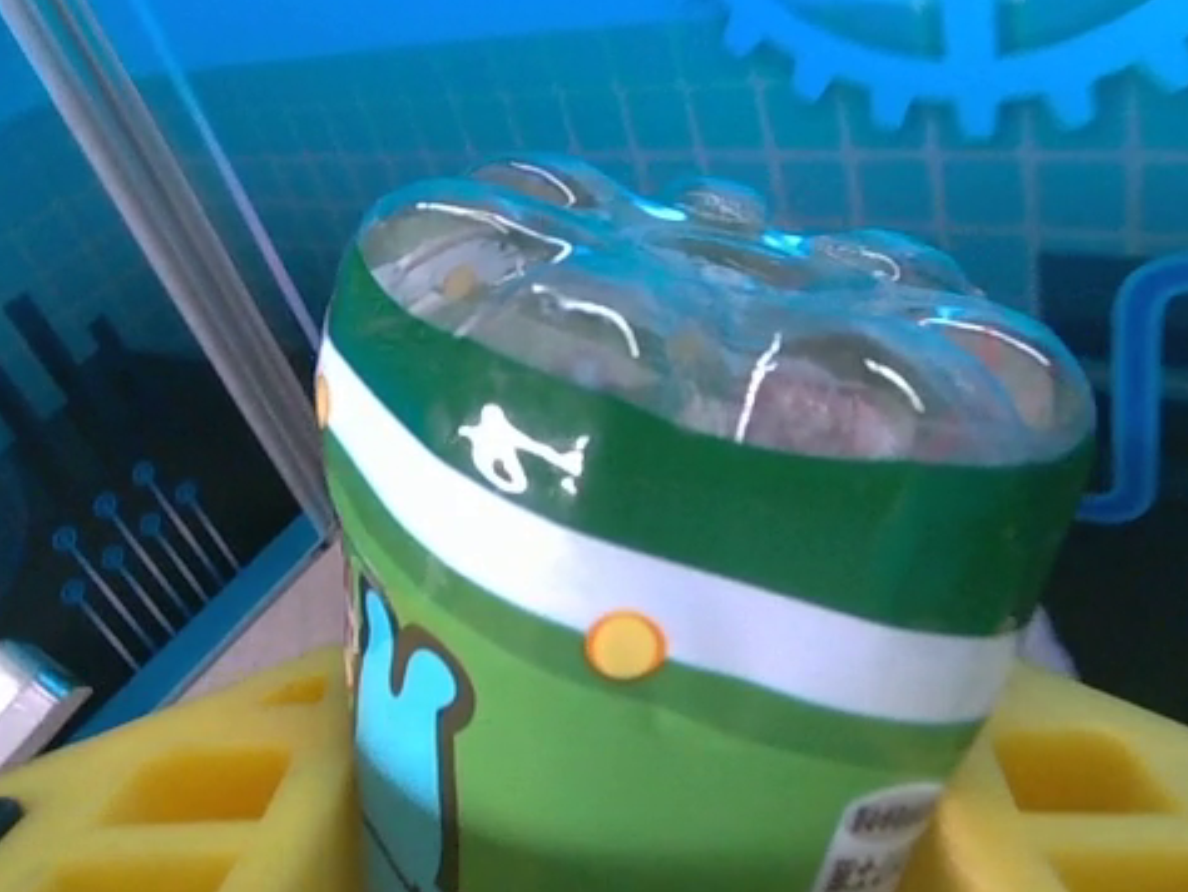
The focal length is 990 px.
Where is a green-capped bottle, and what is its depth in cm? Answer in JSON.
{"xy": [708, 489], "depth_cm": 5.3}
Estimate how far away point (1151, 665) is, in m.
0.500
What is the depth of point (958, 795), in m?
0.064
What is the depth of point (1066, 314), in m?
0.416
